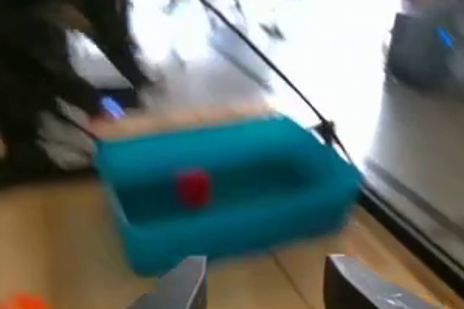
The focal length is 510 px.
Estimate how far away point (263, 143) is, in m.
0.653
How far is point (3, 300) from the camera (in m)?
0.454
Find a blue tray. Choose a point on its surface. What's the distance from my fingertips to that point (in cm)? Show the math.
Where the fingertips would meet: pixel (278, 283), depth ≈ 10.9 cm
Blue tray: pixel (249, 224), depth ≈ 48.0 cm
Ahead = object depth - fingertip depth = 48.0 - 10.9 = 37.1 cm
Right of the fingertips ≈ 0.8 cm
Down from the fingertips ≈ 0.7 cm
Distance = √(ahead² + right² + down²) = √(37.1² + 0.8² + 0.7²) = 37.1 cm
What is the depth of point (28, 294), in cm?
46.3
